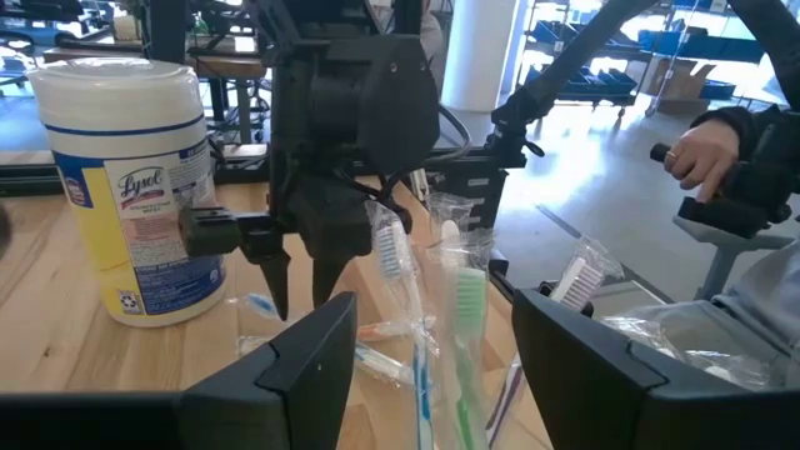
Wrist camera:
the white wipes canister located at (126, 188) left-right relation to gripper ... Left
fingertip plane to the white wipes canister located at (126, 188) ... 19cm
